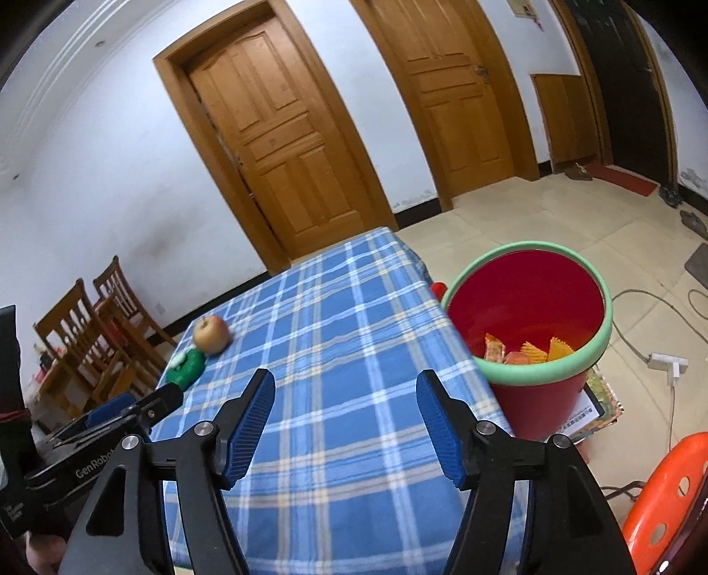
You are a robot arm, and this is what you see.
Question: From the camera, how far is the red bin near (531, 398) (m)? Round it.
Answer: 0.23

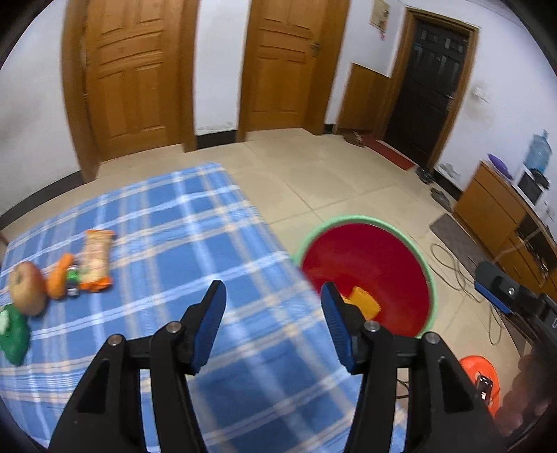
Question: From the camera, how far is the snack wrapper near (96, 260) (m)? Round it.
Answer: 0.19

